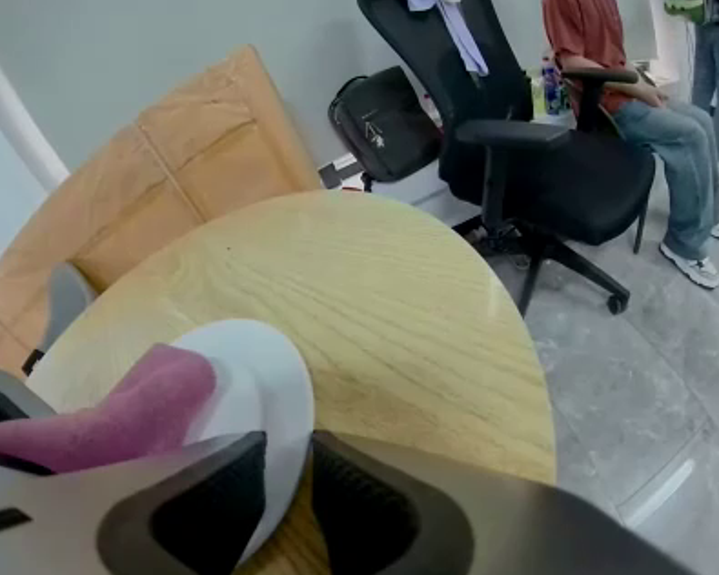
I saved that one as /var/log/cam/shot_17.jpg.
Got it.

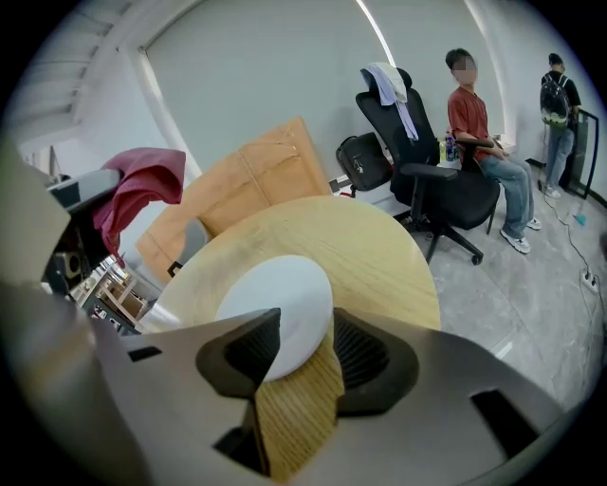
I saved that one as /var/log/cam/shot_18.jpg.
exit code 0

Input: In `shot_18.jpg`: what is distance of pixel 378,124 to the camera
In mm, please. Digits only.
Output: 587
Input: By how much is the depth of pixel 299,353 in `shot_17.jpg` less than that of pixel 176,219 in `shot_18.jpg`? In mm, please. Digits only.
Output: 756
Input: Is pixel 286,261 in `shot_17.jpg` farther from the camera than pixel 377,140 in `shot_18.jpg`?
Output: No.
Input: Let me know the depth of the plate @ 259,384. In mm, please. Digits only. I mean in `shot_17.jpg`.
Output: 132
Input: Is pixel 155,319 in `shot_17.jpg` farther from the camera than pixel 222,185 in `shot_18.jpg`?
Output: No.
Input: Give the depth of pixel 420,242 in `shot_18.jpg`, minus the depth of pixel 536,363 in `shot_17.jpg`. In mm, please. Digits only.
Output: 728
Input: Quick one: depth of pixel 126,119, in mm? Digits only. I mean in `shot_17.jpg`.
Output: 683
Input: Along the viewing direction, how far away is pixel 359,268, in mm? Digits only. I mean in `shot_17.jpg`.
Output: 199
